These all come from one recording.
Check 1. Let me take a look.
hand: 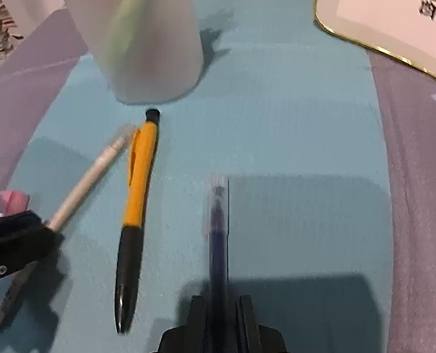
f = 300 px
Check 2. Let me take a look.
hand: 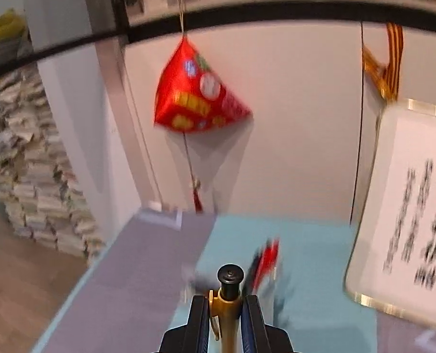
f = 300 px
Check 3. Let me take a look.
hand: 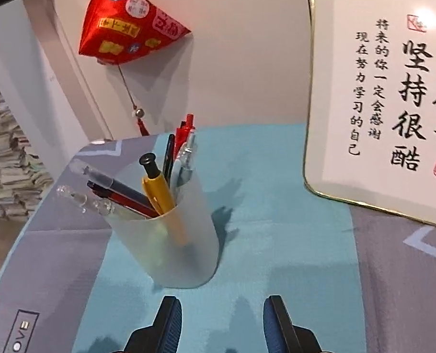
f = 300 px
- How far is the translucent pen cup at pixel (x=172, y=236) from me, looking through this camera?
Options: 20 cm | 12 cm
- 20 cm
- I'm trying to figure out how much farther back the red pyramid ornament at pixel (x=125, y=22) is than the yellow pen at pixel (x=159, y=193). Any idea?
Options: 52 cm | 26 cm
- 26 cm
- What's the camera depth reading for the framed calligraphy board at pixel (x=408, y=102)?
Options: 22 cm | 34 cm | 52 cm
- 22 cm
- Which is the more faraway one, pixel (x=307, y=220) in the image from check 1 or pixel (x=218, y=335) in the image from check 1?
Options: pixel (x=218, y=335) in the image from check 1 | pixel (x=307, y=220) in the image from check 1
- pixel (x=307, y=220) in the image from check 1
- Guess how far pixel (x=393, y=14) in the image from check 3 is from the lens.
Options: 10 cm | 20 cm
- 20 cm
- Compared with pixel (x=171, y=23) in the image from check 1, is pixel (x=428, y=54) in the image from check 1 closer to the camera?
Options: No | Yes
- No
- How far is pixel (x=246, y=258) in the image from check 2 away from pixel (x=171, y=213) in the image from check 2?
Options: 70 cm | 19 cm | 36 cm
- 19 cm
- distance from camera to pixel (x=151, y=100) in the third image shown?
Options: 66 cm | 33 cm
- 66 cm
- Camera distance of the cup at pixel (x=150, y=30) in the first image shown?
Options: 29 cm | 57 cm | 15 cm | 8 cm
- 15 cm
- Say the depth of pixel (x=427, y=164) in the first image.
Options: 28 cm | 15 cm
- 15 cm
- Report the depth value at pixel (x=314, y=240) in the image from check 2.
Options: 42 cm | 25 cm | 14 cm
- 42 cm
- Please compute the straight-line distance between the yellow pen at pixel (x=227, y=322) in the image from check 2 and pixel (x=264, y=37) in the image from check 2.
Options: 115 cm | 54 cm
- 54 cm
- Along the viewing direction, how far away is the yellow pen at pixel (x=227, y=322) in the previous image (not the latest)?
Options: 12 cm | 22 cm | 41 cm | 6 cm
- 12 cm
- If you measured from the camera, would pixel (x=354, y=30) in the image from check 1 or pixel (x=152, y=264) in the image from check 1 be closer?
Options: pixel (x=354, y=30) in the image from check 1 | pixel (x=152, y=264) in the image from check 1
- pixel (x=152, y=264) in the image from check 1
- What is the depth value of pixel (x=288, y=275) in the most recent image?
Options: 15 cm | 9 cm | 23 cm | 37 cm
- 23 cm
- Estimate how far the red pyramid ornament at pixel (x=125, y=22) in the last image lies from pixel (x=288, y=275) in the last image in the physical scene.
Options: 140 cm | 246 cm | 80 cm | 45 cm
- 45 cm
